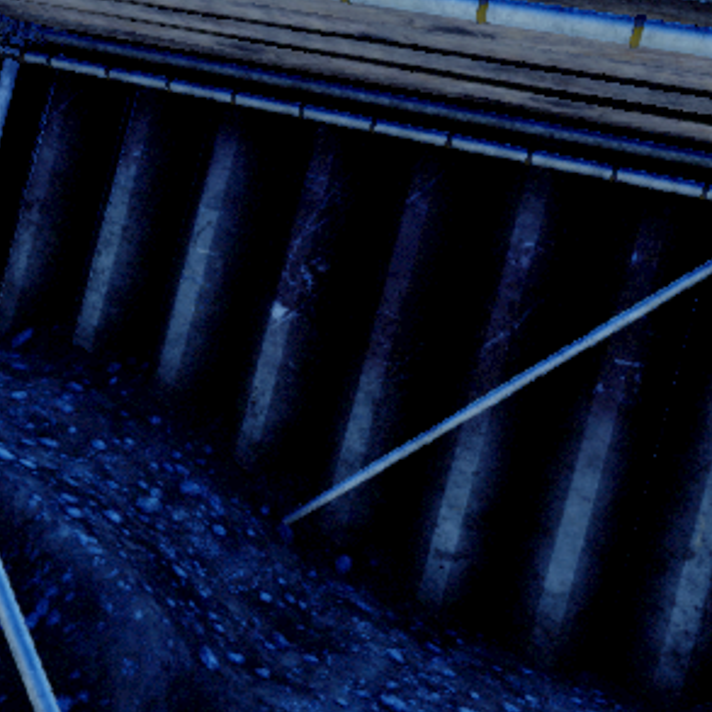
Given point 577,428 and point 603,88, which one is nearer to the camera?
point 603,88

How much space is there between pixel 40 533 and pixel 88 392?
1.16 metres

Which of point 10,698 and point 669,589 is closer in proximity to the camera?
point 10,698

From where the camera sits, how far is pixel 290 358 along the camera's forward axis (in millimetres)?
3678

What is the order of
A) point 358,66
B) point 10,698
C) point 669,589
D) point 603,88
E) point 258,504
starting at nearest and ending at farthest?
1. point 10,698
2. point 603,88
3. point 358,66
4. point 669,589
5. point 258,504

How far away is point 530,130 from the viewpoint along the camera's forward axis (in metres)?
3.18

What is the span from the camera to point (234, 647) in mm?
2782

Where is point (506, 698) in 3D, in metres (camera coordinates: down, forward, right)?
(1.26, 3.00, 0.57)

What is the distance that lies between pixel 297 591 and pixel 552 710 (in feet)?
3.51

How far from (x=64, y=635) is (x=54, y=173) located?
8.11ft

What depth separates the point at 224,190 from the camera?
3728 millimetres

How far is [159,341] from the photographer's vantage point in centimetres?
391

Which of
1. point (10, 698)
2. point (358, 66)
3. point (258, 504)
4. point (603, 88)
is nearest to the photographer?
point (10, 698)

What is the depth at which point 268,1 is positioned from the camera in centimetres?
257

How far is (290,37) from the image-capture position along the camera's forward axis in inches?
115

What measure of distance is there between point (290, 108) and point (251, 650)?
2256mm

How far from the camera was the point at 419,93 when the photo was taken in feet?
11.6

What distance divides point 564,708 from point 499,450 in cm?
101

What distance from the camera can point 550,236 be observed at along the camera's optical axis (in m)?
3.34

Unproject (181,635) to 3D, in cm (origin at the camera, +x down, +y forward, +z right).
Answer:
(90, 262, -57)

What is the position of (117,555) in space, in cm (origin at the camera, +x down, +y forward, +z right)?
(67, 275, -81)

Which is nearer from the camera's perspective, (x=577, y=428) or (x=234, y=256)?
(x=577, y=428)

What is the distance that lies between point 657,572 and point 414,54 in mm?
2298
